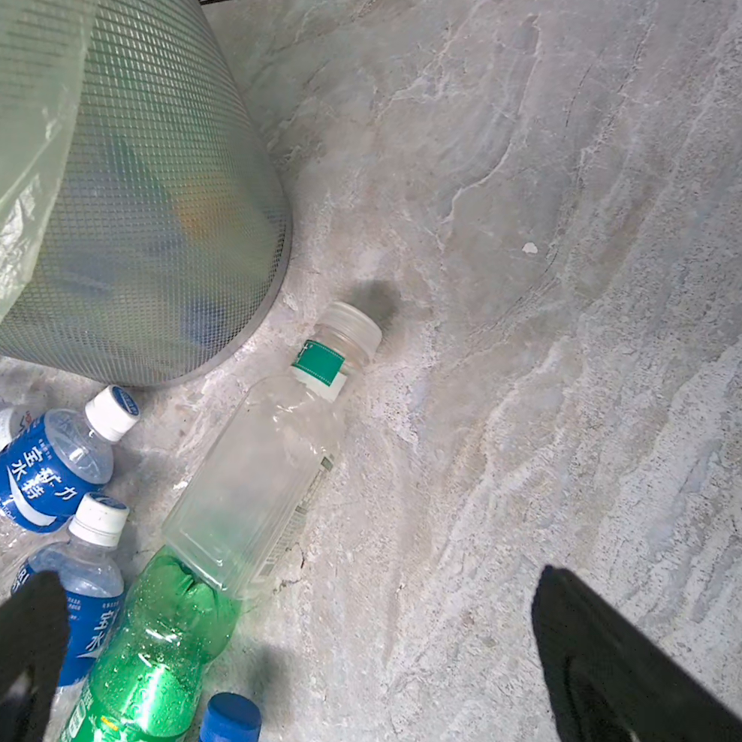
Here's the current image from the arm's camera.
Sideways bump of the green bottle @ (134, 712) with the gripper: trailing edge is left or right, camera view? right
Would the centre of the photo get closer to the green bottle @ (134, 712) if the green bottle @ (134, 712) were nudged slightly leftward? no
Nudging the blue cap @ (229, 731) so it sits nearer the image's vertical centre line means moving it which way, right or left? right
